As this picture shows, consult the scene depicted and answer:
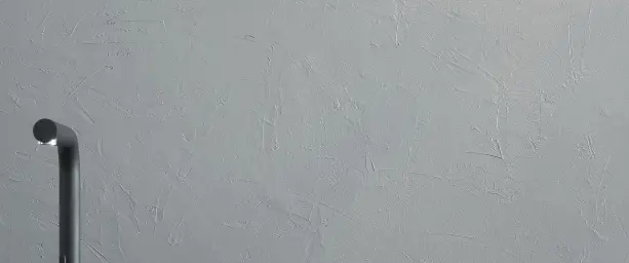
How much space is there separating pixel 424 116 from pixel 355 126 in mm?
109

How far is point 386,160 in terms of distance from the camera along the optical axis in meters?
1.45

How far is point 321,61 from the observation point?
1.46 m

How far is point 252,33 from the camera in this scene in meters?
1.46

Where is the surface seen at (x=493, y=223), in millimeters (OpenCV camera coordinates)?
(283, 145, 1460)

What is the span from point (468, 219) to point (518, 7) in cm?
34

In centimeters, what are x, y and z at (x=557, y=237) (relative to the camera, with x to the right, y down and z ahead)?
(39, 17, 146)

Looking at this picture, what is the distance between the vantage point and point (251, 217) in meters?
1.45

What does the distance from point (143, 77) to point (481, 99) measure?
530 mm

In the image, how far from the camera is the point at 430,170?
1.45 metres

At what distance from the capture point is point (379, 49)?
4.78ft

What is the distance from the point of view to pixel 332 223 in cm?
145

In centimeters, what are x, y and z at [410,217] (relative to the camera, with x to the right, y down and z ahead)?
(15, 13, 145)

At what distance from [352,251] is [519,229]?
0.27 metres

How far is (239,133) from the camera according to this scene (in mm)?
1453

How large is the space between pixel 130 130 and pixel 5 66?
215mm

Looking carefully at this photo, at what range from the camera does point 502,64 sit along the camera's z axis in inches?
57.4

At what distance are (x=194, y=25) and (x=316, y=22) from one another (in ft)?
0.62
